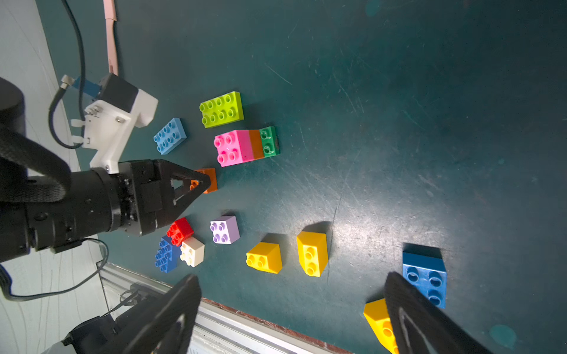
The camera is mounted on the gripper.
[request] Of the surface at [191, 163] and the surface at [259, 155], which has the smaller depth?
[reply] surface at [259, 155]
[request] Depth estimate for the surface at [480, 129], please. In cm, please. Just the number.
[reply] 15
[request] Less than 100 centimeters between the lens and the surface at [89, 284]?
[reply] Yes.
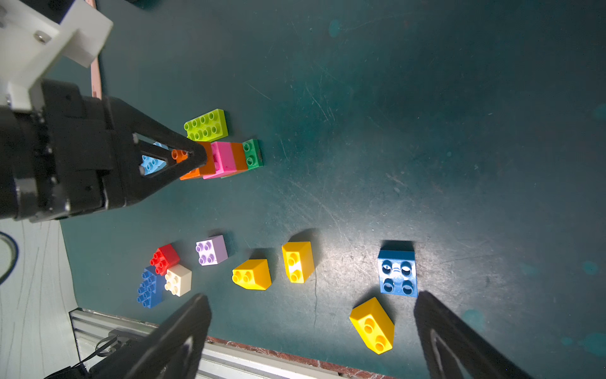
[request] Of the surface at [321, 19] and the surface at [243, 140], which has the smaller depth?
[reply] surface at [321, 19]
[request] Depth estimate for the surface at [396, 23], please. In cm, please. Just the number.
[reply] 19
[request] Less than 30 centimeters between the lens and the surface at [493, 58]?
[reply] Yes.
